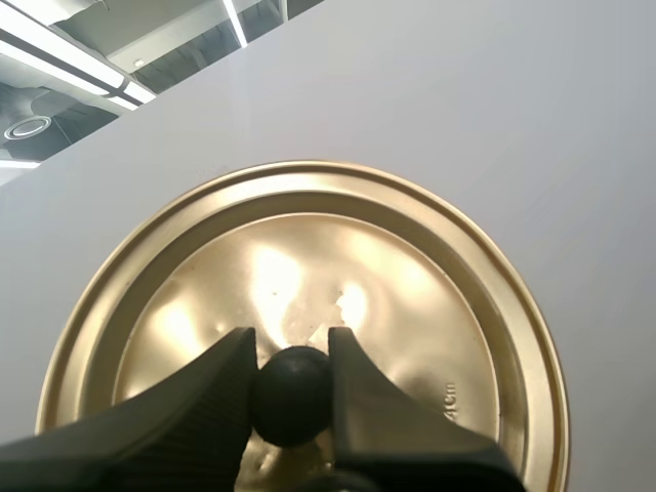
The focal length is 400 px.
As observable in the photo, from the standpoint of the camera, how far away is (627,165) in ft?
0.714

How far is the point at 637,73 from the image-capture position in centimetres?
23.7

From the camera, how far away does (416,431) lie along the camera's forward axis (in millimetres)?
61

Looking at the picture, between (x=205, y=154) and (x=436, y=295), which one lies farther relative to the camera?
(x=205, y=154)

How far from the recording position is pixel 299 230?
0.156 metres

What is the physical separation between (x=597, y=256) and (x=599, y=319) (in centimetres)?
3.2

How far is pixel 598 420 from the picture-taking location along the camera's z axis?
0.578 feet

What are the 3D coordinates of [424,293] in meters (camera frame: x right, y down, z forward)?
(0.033, 0.019, 0.147)

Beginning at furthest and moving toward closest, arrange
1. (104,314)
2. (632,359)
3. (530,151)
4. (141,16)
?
(141,16) → (530,151) → (632,359) → (104,314)

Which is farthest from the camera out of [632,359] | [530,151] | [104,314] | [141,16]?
[141,16]

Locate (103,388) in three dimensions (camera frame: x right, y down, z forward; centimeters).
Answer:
(-8.3, 5.2, 14.1)

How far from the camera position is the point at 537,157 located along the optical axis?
22.4 cm

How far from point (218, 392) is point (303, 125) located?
0.184 metres

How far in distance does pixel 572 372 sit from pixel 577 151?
122mm

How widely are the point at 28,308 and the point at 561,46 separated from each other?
1.150ft

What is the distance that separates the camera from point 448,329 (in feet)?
0.468

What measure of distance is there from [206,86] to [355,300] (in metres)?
0.187

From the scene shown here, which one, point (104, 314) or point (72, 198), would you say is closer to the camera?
point (104, 314)

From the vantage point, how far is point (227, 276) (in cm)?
15.2

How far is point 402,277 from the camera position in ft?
0.488

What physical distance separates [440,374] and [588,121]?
18.5cm

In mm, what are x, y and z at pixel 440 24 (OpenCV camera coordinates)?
(70, -146, 262)

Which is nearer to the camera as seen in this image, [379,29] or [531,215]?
[531,215]
